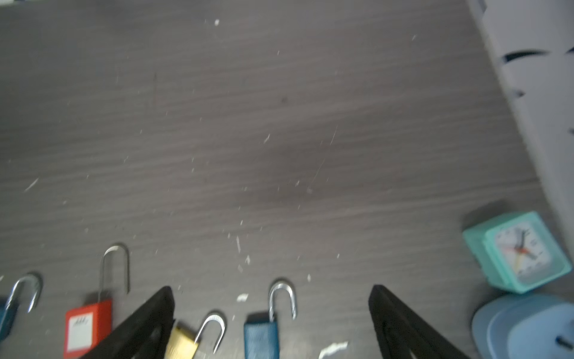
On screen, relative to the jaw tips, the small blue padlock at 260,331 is lower.
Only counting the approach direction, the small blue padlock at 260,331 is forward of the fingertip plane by 2.6 in.
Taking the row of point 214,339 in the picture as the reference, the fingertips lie above it.
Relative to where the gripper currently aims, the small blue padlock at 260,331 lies 0.5 in left and 5.7 in down.
